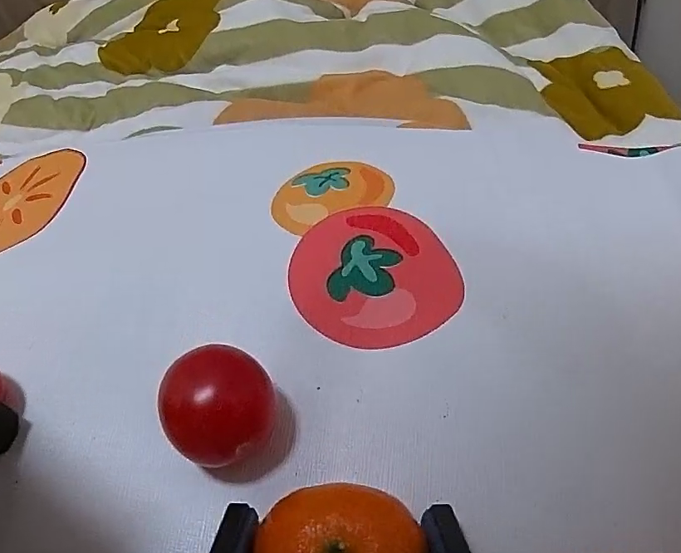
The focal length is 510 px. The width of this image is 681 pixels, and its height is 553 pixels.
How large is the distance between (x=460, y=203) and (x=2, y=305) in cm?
19.3

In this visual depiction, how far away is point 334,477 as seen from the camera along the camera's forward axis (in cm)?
12.7

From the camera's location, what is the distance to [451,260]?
0.18m

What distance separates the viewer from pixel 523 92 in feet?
1.82

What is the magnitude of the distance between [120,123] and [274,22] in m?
0.26

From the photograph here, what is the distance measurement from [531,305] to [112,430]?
0.460ft

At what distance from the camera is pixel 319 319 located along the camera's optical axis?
16.2cm

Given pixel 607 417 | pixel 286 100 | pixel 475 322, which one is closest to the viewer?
pixel 607 417

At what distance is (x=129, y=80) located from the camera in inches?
28.63

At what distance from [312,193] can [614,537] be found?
0.16 meters

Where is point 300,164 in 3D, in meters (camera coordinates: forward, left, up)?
(0.218, 0.017, 0.049)

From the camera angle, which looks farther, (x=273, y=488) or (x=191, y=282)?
(x=191, y=282)

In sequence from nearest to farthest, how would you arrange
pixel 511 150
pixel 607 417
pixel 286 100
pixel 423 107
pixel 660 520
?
pixel 660 520, pixel 607 417, pixel 511 150, pixel 423 107, pixel 286 100

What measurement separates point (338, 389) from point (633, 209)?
0.15 metres

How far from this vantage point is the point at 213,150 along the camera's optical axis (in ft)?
0.76

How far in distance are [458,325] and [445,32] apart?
590 millimetres

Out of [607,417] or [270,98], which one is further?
[270,98]

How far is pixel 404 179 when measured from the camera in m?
0.21

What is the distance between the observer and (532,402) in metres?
0.14

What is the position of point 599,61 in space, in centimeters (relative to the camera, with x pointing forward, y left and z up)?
(61.8, -36.0, 32.7)

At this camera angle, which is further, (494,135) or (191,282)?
(494,135)

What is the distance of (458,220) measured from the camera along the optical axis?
0.620 feet

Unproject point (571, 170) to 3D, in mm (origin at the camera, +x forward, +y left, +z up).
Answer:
(209, -102, 52)
